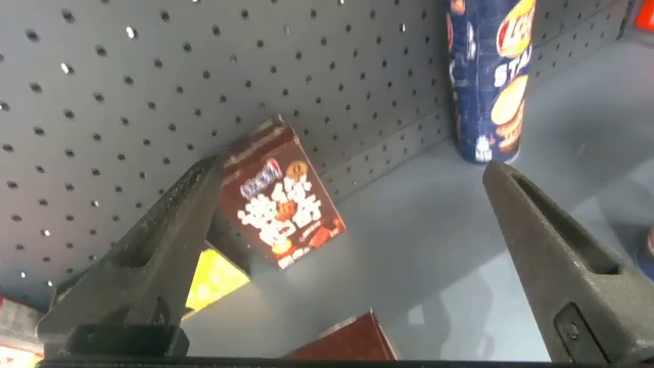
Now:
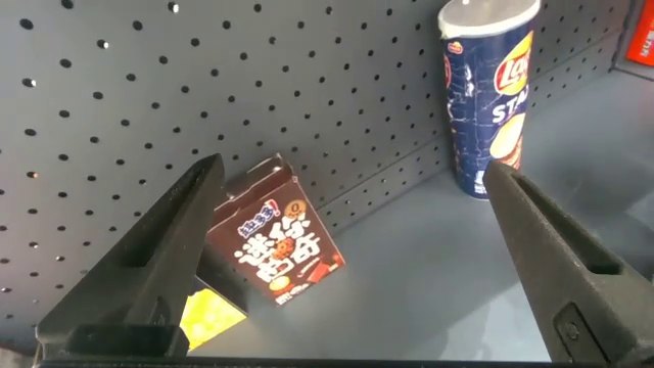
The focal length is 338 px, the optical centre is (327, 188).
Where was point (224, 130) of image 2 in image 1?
[226, 92]
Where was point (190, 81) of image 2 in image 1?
[192, 39]
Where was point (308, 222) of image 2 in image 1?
[309, 184]
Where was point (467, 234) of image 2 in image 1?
[467, 200]
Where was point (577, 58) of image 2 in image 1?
[585, 25]
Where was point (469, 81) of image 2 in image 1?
[471, 42]
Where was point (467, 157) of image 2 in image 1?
[468, 121]
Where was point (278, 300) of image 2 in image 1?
[280, 263]
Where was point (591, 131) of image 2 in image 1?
[594, 99]
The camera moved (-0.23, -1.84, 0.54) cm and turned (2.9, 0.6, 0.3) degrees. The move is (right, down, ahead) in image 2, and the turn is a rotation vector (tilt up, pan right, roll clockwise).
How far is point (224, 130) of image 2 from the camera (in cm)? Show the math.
Match in image 1: (226, 92)
Lens distortion: small
Corrected for the turn = (226, 92) rotated by (-2.9, -0.6, -0.3) degrees = (223, 110)
Parallax in y = 110 - 130 = -20 px
Pixels from centre = 110 - 188 = -78 px
Depth = (focal length * move down - pixels from centre * move ahead) / parallax = (338 * (-1.84) - (-78) * 0.54) / (-20) = (-621.92 - (-42.12)) / (-20) = -579.8 / (-20) = 29.0 cm
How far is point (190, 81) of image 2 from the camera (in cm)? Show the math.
Match in image 1: (192, 39)
Lens distortion: small
Corrected for the turn = (192, 39) rotated by (-2.9, -0.6, -0.3) degrees = (190, 59)
Parallax in y = 59 - 81 = -22 px
Pixels from centre = 59 - 188 = -129 px
Depth = (focal length * move down - pixels from centre * move ahead) / parallax = (338 * (-1.84) - (-129) * 0.54) / (-22) = (-621.92 - (-69.66)) / (-22) = -552.26 / (-22) = 25.1 cm
